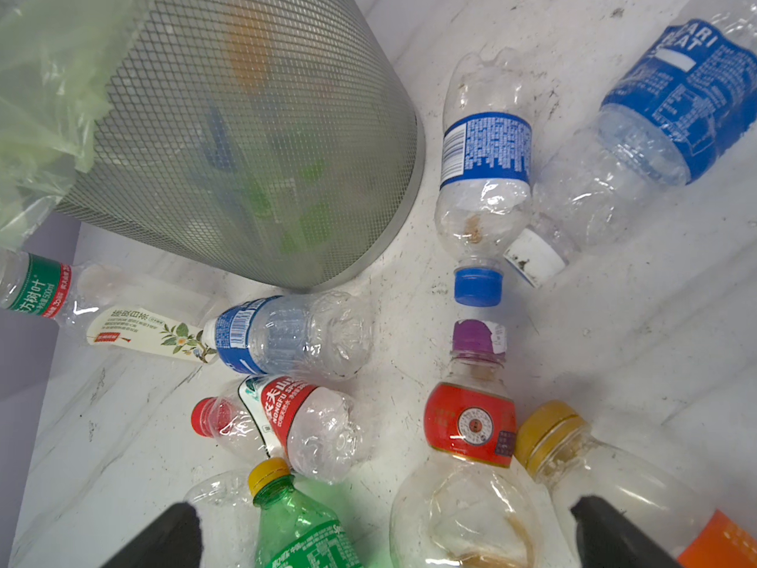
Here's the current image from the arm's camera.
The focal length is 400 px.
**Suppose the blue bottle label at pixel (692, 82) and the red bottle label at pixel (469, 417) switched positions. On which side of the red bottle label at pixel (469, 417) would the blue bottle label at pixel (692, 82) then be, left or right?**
left

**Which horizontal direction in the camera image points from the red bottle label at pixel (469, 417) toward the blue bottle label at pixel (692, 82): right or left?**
right

